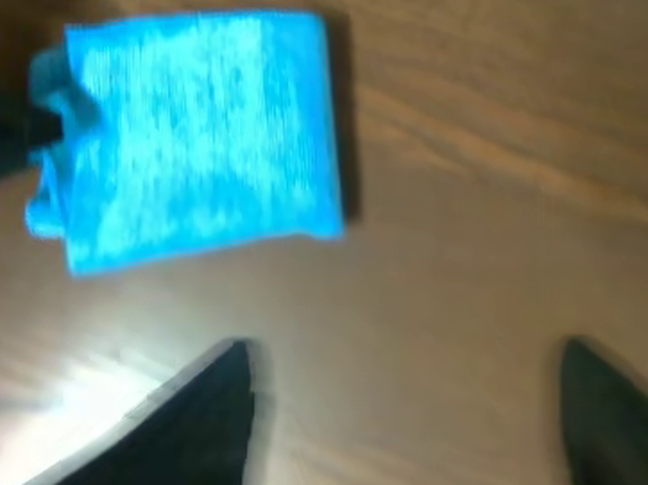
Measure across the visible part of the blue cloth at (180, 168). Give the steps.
True span ≈ 12.3 cm
Edges: (166, 17), (188, 254)
Apparent span = sqrt((188 - 166)^2 + (254 - 17)^2) = 238 px
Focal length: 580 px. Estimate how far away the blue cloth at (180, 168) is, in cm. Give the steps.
Depth = focal length * true span / apparent span = 580 * 12.3 / 238 = 30.0 cm
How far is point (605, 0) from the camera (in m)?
0.351
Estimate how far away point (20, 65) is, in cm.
33.3
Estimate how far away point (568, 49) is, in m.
0.345
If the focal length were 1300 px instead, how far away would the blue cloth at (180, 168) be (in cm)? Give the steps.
Depth = focal length * true span / apparent span = 1300 * 12.3 / 238 = 67.2 cm
